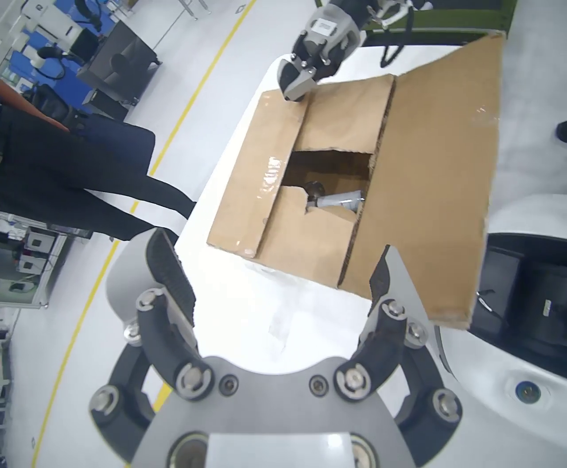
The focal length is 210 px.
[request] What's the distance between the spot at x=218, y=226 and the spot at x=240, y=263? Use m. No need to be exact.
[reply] 0.19 m
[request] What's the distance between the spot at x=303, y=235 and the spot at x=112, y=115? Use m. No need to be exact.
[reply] 3.70 m
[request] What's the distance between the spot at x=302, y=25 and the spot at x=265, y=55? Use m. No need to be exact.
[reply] 0.37 m
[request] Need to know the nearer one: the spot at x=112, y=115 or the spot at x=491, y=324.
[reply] the spot at x=491, y=324
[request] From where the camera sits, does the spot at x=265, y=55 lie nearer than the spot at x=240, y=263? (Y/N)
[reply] N
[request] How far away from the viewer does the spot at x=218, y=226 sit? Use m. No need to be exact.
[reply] 0.35 m
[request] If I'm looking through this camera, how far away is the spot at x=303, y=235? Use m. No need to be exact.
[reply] 0.28 m
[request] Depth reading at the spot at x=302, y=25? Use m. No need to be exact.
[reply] 1.62 m
